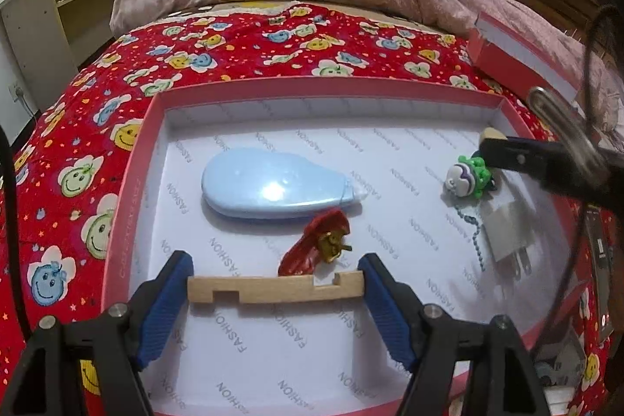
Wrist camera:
<question>distance from camera to the shallow pink-rimmed box at (x=317, y=400)?</question>
<answer>Approximately 0.086 metres.</answer>
<question>How much length does the light blue case have?</question>
<answer>Approximately 0.077 metres.</answer>
